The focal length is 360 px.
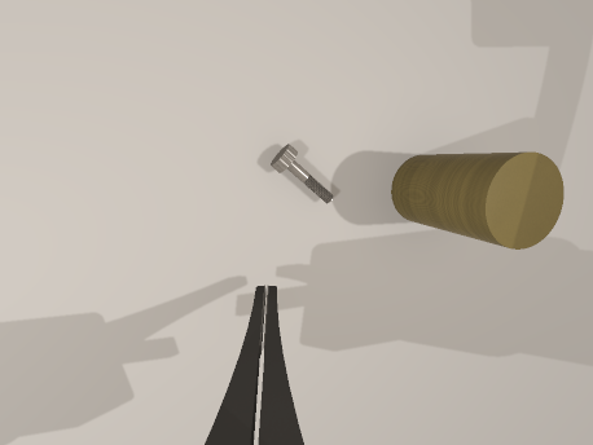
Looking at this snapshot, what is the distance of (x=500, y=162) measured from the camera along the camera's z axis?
14.7 cm

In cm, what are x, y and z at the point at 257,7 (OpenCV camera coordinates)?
(-2.0, -10.5, 17.1)

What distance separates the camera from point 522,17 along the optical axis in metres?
0.216

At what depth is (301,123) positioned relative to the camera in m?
0.187

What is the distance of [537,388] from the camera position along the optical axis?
274 millimetres

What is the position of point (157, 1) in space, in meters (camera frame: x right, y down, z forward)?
(-0.064, -0.100, 0.158)

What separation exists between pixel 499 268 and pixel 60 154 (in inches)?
10.39

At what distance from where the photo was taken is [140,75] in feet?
0.529

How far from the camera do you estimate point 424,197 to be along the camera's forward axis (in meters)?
0.181

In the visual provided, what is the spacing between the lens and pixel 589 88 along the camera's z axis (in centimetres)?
24.0

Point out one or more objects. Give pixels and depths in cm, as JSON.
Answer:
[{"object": "bolt", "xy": [298, 171], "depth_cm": 18.1}, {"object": "cylinder", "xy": [482, 195], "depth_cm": 14.6}]

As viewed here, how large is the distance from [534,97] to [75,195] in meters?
0.268

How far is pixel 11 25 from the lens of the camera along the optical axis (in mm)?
144

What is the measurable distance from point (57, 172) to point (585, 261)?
33.9 centimetres
